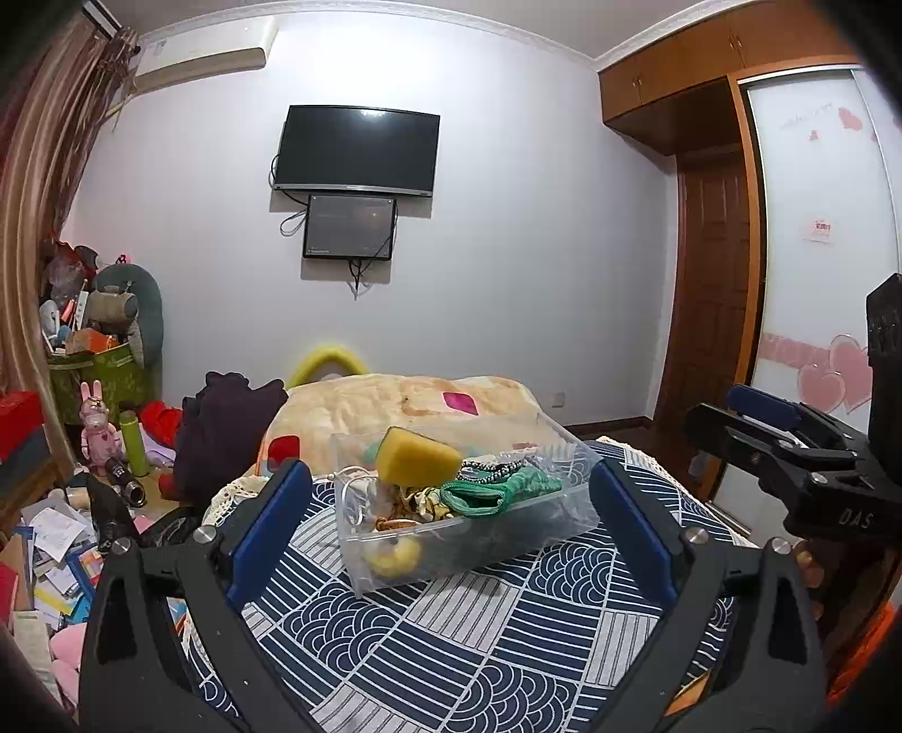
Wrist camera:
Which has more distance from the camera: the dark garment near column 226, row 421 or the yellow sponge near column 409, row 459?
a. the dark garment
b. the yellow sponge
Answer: a
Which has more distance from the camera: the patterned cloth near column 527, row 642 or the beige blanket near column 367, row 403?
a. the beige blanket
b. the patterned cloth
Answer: a
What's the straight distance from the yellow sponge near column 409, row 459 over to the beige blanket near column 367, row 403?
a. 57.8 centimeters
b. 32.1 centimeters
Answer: a
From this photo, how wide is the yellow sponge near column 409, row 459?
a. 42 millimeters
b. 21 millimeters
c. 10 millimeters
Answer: a
